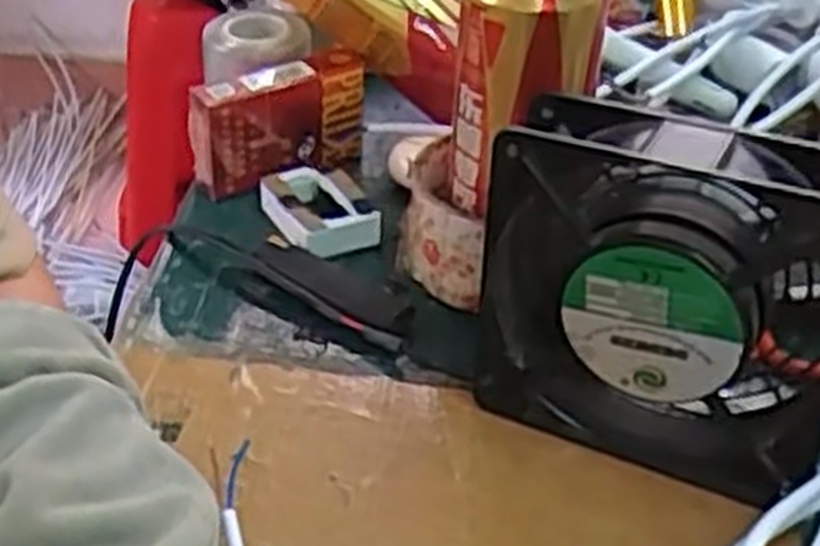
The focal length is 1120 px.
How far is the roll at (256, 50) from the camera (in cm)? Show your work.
Edges: (201, 58), (309, 27)
Real size ≈ 5.9 cm
Apparent size = √((309 − 201)² + (58 − 27)²) = 112 px
Depth = focal length × real size / apparent size = 1120 × 5.9 / 112 = 59.0 cm
